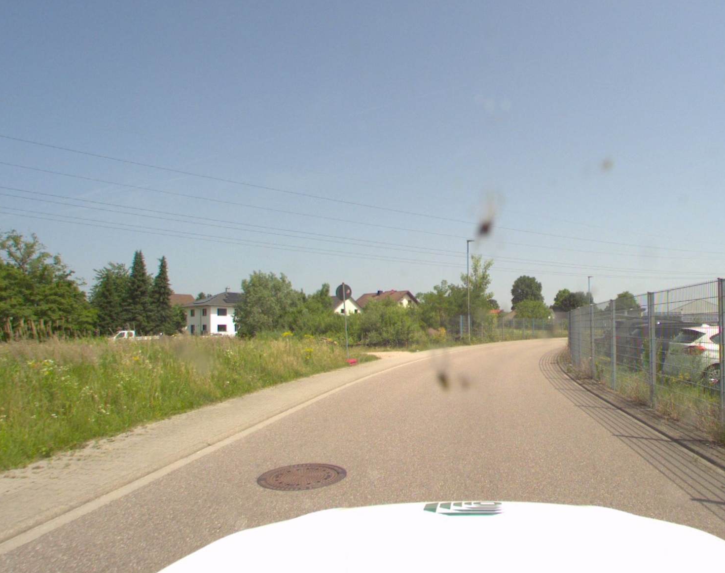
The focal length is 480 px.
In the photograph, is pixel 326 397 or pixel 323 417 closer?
pixel 323 417

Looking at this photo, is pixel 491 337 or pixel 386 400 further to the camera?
pixel 491 337

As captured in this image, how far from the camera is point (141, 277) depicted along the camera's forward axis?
77164mm

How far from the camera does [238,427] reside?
7140 mm

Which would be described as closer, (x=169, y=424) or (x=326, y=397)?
(x=169, y=424)

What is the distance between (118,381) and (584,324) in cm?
1196

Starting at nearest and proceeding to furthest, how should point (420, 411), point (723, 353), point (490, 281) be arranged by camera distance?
point (723, 353) → point (420, 411) → point (490, 281)

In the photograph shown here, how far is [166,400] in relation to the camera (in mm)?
8495

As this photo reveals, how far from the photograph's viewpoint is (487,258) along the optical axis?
1523 inches

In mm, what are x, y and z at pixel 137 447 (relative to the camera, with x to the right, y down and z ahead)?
(-2550, 1893, 6151)

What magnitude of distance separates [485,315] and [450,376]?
22.7 m

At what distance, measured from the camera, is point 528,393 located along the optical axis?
9890mm

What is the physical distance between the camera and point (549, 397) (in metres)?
9.24

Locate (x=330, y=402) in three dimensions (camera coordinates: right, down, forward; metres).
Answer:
(-0.52, 2.20, 9.31)

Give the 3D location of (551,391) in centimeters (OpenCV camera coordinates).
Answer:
(429, 233, 1005)

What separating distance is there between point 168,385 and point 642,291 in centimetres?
849

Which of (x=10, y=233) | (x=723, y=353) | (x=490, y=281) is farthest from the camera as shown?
(x=10, y=233)

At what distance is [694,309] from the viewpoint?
237 inches

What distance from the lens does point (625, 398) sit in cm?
845

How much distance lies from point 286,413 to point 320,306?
69826 mm

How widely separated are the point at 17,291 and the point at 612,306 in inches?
2430

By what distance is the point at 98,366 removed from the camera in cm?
774

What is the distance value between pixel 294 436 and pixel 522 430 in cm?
312
